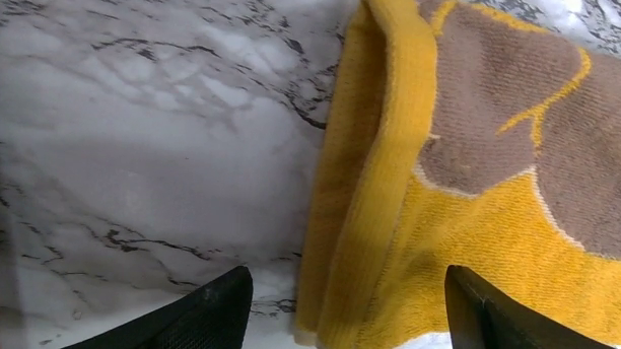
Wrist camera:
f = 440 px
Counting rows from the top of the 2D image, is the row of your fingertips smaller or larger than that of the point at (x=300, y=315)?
smaller
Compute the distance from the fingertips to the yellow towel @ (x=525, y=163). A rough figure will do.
7 centimeters
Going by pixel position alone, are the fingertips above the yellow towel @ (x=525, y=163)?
no
